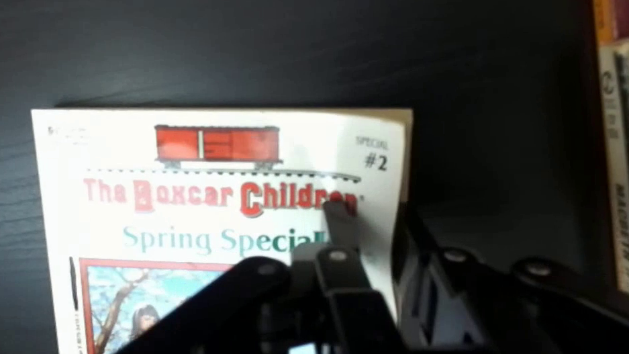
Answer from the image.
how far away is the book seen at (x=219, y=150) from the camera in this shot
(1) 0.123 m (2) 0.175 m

2

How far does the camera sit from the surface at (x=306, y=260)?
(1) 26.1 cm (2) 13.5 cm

2

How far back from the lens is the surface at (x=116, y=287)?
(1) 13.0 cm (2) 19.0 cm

2

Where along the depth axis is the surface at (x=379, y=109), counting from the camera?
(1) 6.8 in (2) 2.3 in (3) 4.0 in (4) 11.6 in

1

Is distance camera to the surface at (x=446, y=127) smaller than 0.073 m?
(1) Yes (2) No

2

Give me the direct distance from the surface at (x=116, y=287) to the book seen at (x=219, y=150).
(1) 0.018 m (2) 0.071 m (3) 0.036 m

2

